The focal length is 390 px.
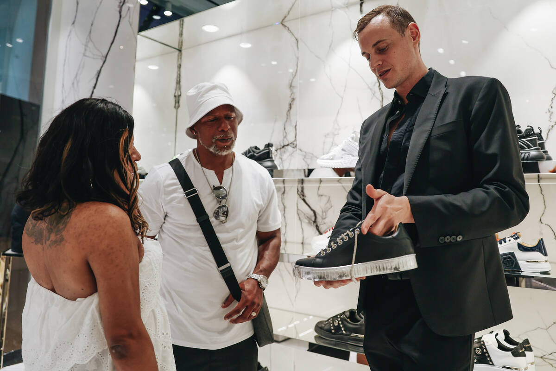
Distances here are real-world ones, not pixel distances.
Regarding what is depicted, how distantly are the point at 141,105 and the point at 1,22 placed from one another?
1.87 metres

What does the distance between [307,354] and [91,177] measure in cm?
246

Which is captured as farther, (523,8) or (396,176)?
(523,8)

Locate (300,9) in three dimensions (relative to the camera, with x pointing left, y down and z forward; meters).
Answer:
(-0.19, -1.53, 3.41)

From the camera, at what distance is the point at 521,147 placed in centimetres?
211

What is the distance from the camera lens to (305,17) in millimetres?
3434

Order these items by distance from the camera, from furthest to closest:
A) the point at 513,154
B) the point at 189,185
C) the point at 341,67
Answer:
the point at 341,67
the point at 189,185
the point at 513,154

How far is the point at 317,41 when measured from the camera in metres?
3.37

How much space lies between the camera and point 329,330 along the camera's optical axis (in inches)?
99.8

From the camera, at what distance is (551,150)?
2395 millimetres

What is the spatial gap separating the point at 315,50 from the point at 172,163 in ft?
6.21

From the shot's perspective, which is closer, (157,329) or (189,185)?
(157,329)

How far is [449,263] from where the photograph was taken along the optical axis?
3.54 ft

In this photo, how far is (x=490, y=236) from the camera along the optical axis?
1144mm

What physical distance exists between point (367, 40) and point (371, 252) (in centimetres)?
72

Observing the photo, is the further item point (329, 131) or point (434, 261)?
point (329, 131)

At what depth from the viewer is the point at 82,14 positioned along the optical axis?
2691 millimetres

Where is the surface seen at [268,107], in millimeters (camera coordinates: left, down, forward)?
(87, -718, 3621)

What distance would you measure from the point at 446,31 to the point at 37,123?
2.87m

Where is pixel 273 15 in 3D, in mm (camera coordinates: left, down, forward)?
(40, -1525, 3535)

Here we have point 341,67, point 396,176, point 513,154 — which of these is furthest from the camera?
point 341,67

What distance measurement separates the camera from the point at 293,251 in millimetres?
3031

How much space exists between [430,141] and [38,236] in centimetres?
112
